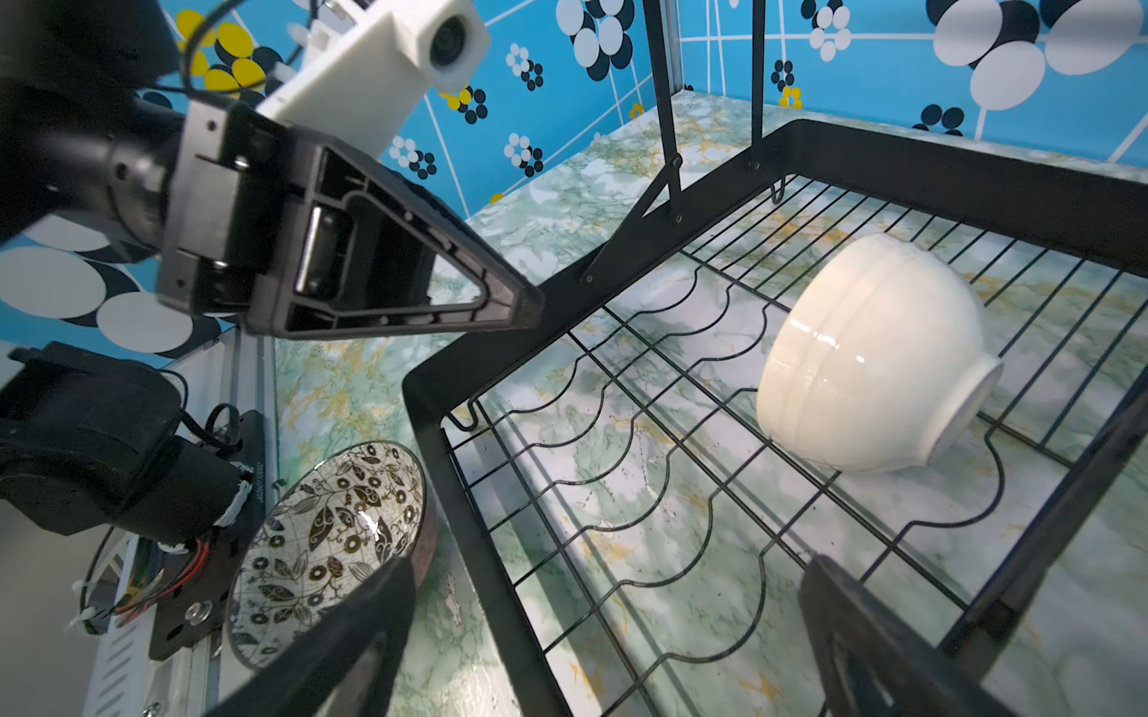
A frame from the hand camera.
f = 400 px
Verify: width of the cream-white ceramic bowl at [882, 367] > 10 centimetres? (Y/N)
N
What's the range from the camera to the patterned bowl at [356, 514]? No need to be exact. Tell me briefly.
The camera sees the patterned bowl at [356, 514] at a depth of 28 centimetres.
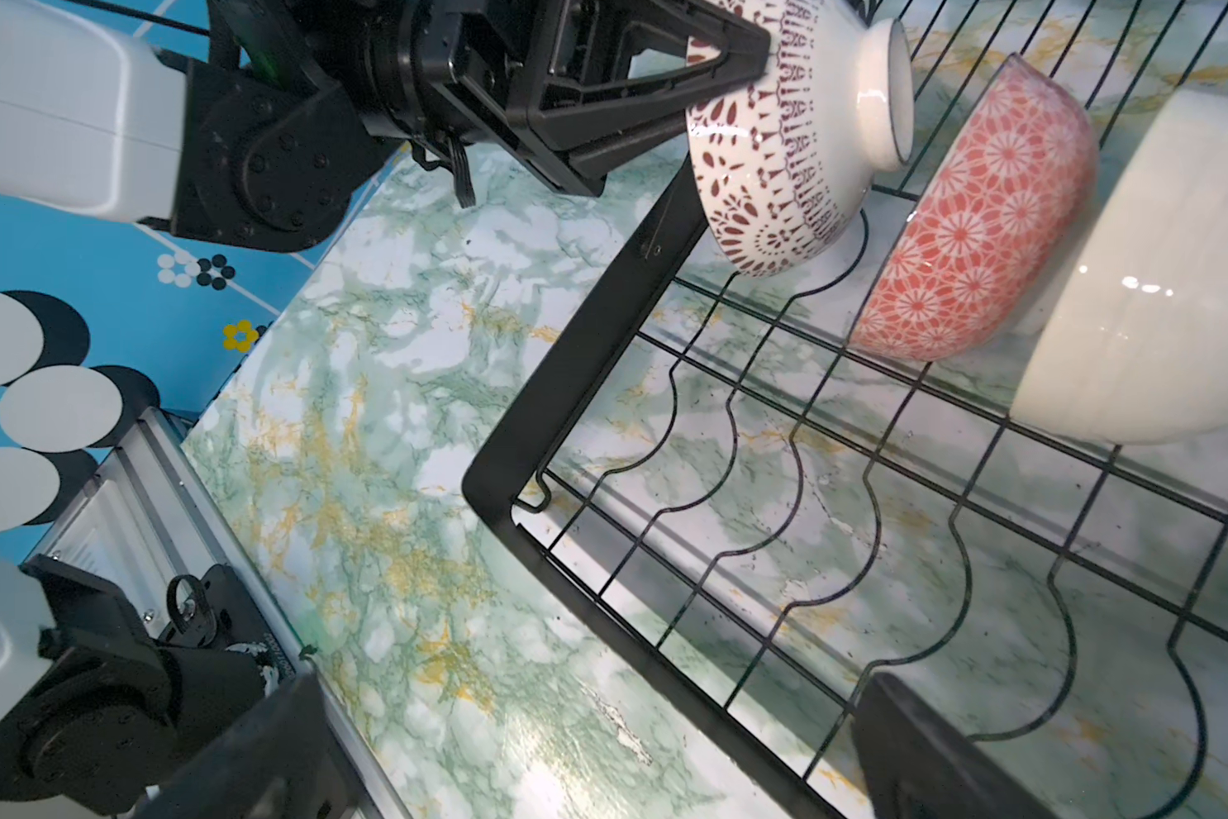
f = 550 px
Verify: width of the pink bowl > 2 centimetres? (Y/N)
Y
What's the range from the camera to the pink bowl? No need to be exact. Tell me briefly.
The camera sees the pink bowl at a depth of 18 centimetres.
